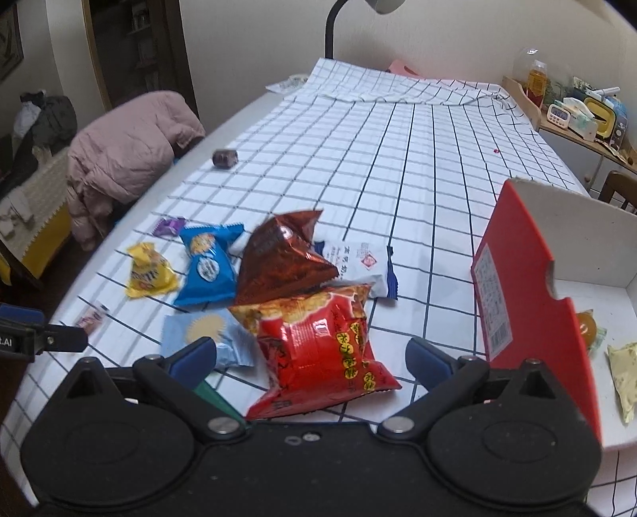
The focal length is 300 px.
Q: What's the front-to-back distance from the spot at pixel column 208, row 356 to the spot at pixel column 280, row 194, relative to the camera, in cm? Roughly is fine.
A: 25
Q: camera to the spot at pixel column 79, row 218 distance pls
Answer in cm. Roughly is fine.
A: 84
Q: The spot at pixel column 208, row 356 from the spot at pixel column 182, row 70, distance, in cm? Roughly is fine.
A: 282
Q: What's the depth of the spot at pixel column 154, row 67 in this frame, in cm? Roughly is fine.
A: 218
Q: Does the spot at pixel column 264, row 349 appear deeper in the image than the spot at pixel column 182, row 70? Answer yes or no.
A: no
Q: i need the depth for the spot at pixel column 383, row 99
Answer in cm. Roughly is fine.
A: 64
